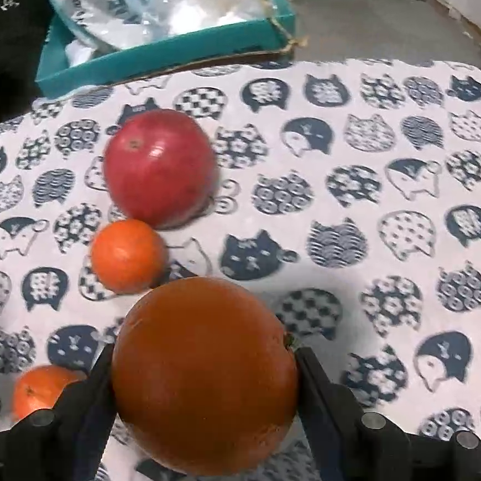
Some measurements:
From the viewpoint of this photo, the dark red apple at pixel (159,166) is 181 mm away.
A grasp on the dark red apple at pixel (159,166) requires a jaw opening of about 66 mm.
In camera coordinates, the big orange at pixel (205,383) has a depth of 84 mm.
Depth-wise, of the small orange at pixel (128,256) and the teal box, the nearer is the small orange.
